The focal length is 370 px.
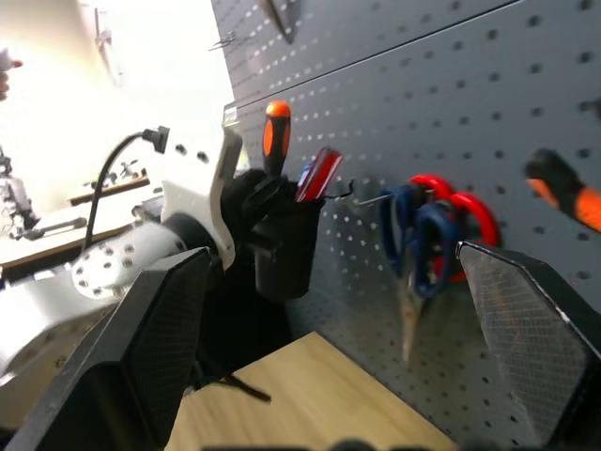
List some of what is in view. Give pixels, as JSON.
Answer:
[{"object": "black cup", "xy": [284, 245]}]

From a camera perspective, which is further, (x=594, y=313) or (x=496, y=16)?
(x=496, y=16)

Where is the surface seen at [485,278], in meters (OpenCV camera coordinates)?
(0.048, 0.013, 0.093)

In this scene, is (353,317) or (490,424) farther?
(353,317)

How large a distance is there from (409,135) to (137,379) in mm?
278

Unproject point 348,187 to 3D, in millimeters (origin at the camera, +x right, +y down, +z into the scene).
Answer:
(54, -43, 391)

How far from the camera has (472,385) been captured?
332 mm

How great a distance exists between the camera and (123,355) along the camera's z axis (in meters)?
0.062

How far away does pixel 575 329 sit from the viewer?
0.062 m

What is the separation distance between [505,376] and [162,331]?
0.258 ft

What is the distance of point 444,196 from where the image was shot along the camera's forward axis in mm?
271

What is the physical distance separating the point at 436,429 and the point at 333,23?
1.405 ft

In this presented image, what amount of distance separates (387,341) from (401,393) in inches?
2.57

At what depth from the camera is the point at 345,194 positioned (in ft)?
1.291

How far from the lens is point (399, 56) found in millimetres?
280

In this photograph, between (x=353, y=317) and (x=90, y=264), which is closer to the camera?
(x=90, y=264)

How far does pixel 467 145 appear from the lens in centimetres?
25.2

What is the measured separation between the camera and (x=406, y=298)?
372mm
